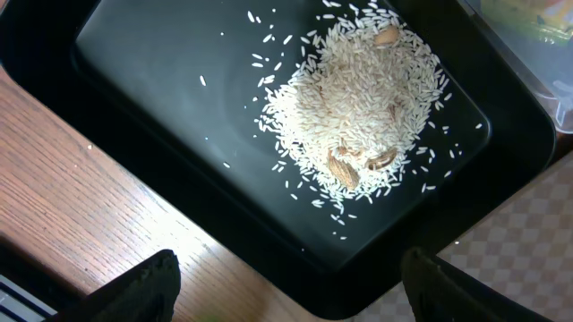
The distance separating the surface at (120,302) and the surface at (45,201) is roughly 21.4 centimeters.
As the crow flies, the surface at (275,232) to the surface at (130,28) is 17.1 centimeters.
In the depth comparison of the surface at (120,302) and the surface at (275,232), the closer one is the surface at (120,302).
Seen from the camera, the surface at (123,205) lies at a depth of 22.3 centimeters.
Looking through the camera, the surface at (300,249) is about 22.9 centimeters away.
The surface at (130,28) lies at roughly 18.2 centimeters from the camera.
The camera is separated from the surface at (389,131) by 19.4 centimeters.
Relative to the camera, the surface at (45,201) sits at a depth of 22.2 centimeters.
